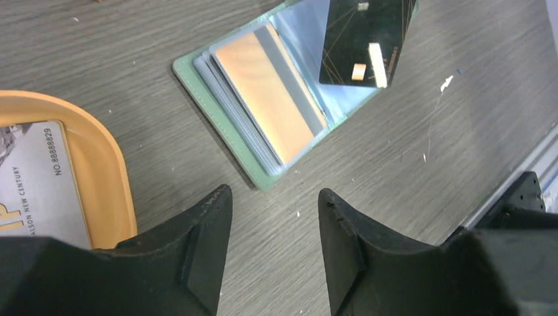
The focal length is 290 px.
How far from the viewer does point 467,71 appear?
32.9cm

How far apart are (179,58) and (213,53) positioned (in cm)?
2.4

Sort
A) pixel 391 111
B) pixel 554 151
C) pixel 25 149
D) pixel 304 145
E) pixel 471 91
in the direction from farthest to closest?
pixel 554 151 → pixel 471 91 → pixel 391 111 → pixel 304 145 → pixel 25 149

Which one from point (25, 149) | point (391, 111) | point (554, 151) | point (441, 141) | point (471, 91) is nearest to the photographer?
point (25, 149)

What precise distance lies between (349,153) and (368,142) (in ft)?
0.083

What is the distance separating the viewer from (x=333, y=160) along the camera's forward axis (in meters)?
0.239

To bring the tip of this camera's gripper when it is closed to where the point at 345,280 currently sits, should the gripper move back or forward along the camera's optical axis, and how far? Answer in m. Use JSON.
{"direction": "back", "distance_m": 0.061}

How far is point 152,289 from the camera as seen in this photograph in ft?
0.185

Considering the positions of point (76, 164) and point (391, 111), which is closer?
point (76, 164)

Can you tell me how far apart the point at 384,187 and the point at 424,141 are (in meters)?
0.072

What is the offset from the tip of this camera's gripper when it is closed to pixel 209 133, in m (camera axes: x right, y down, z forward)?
(-0.044, -0.036, 0.043)

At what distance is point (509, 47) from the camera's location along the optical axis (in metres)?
0.373

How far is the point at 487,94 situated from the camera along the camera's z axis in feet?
1.142

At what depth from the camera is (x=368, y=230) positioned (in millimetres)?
88

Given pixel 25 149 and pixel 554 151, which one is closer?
pixel 25 149

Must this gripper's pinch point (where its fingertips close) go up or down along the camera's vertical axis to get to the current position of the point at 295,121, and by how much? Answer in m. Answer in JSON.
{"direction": "up", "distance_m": 0.045}

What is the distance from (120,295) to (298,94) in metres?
0.178

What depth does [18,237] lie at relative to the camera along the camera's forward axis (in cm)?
3.5

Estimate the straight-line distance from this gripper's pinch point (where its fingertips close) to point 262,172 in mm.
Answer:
53

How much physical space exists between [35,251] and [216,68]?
15.8 centimetres

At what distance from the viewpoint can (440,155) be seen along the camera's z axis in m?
0.305

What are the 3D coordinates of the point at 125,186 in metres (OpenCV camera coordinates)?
(-0.071, 0.012, 0.131)

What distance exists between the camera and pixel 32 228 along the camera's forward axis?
143 millimetres

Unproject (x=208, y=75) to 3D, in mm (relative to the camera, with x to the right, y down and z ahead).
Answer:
(-44, -53, 177)

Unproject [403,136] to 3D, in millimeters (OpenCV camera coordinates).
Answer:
(123, -23, 279)

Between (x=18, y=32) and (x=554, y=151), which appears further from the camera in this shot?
(x=554, y=151)

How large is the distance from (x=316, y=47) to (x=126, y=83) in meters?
0.139
